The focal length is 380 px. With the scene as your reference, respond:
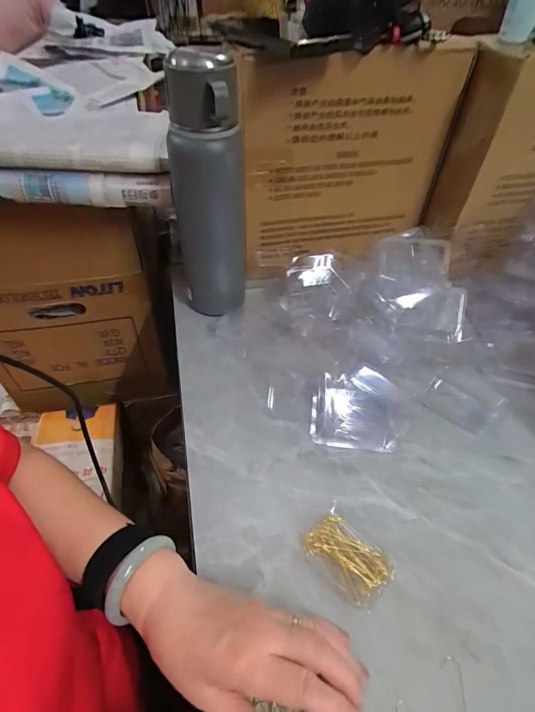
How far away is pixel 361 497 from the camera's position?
0.354 m

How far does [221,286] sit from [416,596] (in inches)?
17.24

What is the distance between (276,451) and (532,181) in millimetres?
504

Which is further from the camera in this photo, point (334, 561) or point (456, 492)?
point (456, 492)

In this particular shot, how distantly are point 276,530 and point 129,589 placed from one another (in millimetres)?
130

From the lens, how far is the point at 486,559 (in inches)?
12.55

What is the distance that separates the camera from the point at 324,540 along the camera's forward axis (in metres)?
0.316

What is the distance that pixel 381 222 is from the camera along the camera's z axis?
1.980 ft

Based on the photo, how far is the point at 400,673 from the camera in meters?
0.256

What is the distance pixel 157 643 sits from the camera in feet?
0.755

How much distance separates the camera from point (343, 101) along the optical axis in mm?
480

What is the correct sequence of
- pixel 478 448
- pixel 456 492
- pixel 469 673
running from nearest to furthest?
1. pixel 469 673
2. pixel 456 492
3. pixel 478 448

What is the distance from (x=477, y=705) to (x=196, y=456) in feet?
0.969

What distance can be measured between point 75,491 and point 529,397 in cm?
50.4

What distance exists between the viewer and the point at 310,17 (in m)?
0.492

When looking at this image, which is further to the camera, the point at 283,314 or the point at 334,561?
the point at 283,314

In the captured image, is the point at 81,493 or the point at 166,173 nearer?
the point at 81,493

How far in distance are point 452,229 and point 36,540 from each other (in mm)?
600

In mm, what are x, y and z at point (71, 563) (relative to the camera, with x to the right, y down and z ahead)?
(-147, 157, 266)

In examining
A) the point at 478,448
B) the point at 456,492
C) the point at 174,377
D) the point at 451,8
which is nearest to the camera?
the point at 456,492

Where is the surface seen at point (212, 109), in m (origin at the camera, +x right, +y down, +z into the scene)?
(-0.053, -0.230, 0.383)

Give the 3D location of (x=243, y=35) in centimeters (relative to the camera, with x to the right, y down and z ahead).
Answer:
(-2.8, -36.1, 47.1)

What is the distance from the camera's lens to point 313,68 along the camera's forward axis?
17.13 inches
